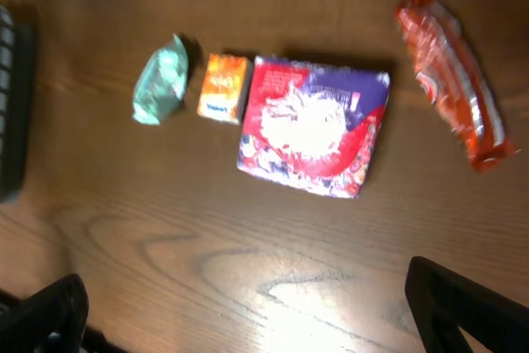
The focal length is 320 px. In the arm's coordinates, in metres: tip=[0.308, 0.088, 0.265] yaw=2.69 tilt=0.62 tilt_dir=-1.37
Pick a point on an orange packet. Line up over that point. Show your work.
Orange packet: pixel (449, 74)
Spot straight below the gripper: (338, 219)
Error right in the image: about 0.102 m
Error up in the image: about 0.138 m
Image right, in the arm's axes = (cos(yaw), sin(yaw)) = (cos(2.69), sin(2.69)) = (-0.900, 0.436)
Image up, in the arm's axes = (-sin(yaw), cos(yaw)) = (-0.436, -0.900)
Move = error right * image right + error up * image up = 0.102 * (-0.900, 0.436) + 0.138 * (-0.436, -0.900) = (-0.152, -0.080) m
New position = tip + move = (0.308, 0.088) + (-0.152, -0.080) = (0.156, 0.008) m
Distance to move = sqrt((-0.152)^2 + (-0.080)^2) = 0.172 m
Already lined up (within 0.02 m)? 0.172 >= 0.02, so no
